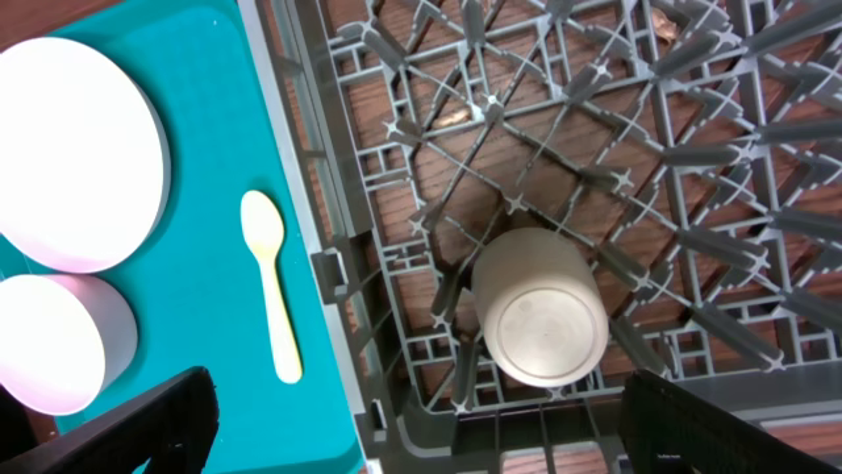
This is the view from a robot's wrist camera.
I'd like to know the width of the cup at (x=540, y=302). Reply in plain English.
About 56 mm, judging by the image.
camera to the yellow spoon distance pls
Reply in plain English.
The camera is 328 mm from the yellow spoon.
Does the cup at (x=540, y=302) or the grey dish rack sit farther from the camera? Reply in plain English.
The grey dish rack, it's more distant.
